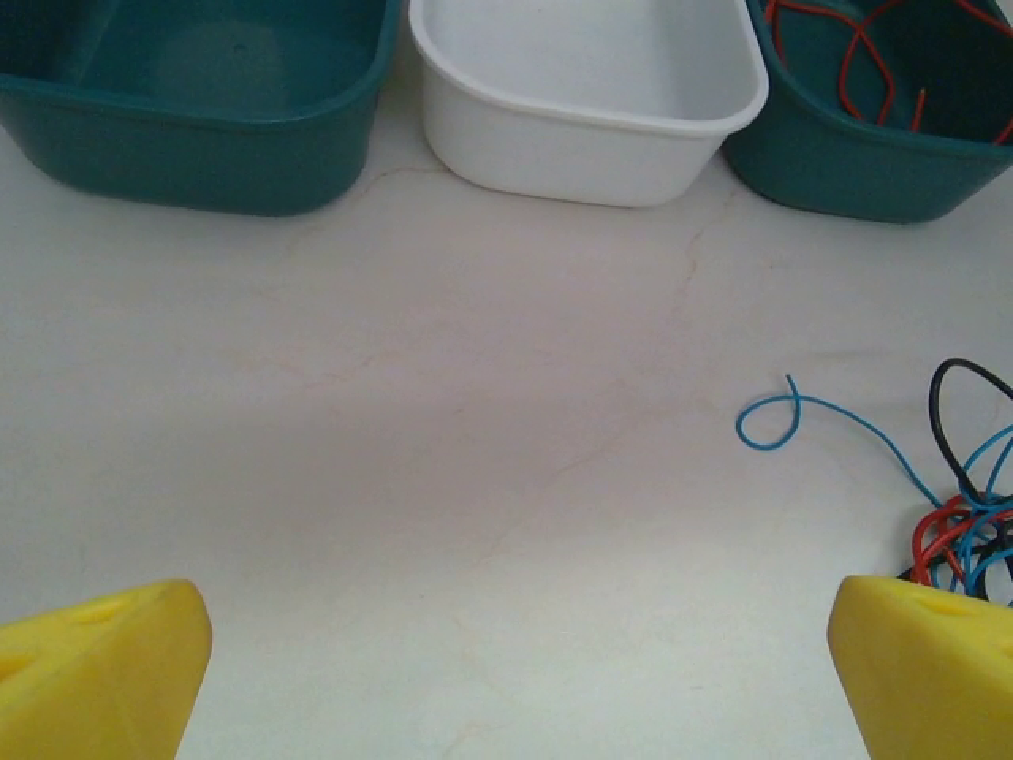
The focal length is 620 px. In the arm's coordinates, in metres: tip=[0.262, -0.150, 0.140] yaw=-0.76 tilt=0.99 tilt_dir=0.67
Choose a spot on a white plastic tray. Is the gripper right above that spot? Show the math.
White plastic tray: pixel (586, 160)
Going straight down, the gripper lands at: (435, 681)
Error right in the image: about 0.051 m
Error up in the image: about 0.205 m
Image right, in the arm's axes = (cos(yaw), sin(yaw)) = (cos(-0.76), sin(-0.76)) = (0.725, -0.689)
Image up, in the arm's axes = (-sin(yaw), cos(yaw)) = (0.689, 0.725)
Move = error right * image right + error up * image up = 0.051 * (0.725, -0.689) + 0.205 * (0.689, 0.725) = (0.178, 0.113) m
New position = tip + move = (0.262, -0.150) + (0.178, 0.113) = (0.440, -0.037) m
Distance to move = sqrt(0.178^2 + 0.113^2) = 0.211 m
Lined up (within 0.02 m)? 0.211 >= 0.02, so no
